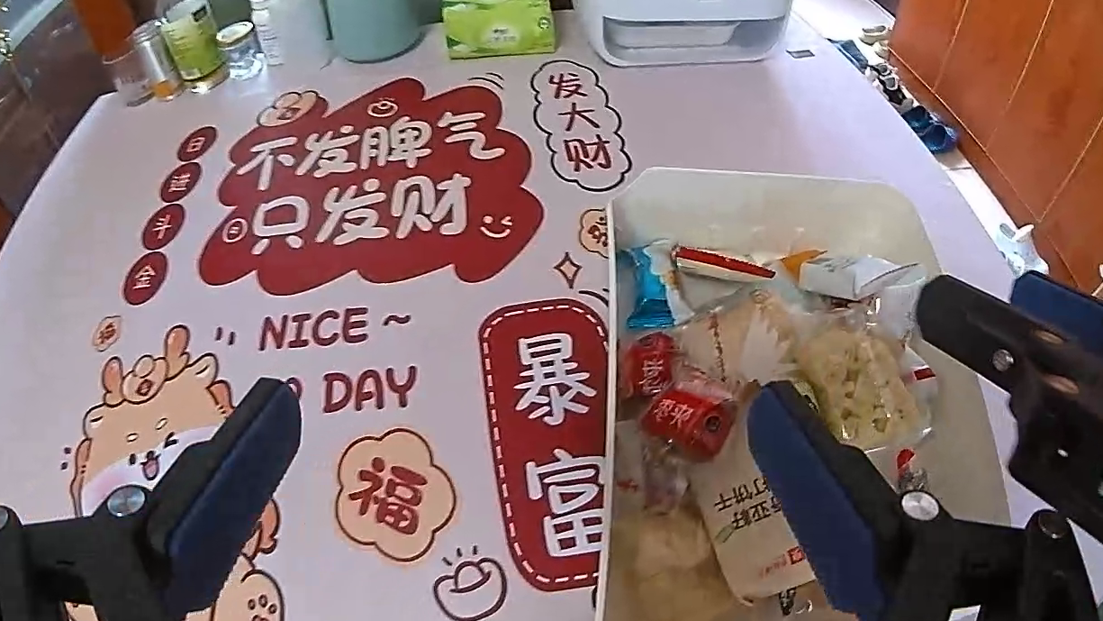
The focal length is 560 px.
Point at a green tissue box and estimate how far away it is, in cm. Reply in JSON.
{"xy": [488, 24], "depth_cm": 60.5}
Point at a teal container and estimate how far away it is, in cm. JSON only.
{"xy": [368, 8], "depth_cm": 59.8}
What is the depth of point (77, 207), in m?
0.518
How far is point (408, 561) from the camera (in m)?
0.288
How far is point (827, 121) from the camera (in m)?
0.541
